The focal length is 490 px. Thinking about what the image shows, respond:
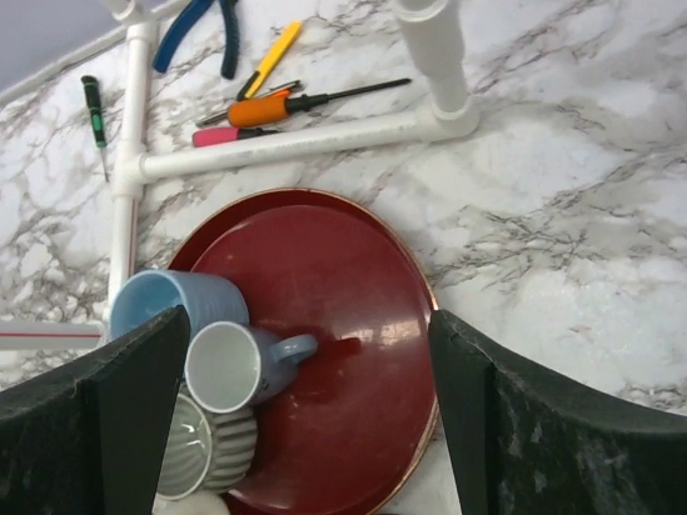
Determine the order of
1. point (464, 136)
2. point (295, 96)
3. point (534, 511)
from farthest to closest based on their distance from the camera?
1. point (295, 96)
2. point (464, 136)
3. point (534, 511)

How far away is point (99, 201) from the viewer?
0.582m

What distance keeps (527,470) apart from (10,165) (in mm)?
780

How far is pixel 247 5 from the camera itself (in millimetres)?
545

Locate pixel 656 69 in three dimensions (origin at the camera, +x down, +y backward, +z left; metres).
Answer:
(-0.144, -0.380, -0.239)

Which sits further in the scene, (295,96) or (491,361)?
(295,96)

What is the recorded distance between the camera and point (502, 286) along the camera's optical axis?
0.395 meters

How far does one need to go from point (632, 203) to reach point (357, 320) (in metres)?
0.234

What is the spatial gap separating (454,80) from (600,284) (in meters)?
0.185

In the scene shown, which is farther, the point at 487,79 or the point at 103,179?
the point at 103,179

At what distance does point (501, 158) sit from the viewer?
0.413 metres

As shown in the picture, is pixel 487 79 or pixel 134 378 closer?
pixel 134 378

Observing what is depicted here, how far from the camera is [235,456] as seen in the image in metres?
0.396

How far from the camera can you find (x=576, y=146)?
0.392 m

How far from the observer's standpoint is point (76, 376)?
0.298 ft

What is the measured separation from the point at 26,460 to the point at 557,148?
0.411m

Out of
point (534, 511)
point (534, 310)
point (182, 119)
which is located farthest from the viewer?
point (182, 119)

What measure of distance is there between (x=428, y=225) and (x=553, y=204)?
3.94 inches

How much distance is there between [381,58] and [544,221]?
0.718 feet

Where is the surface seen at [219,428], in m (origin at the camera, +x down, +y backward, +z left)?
(0.136, -0.386, 0.099)

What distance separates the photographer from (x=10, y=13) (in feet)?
1.903

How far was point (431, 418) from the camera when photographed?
0.387 metres

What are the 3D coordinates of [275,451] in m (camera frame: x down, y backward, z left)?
(0.176, -0.440, 0.061)
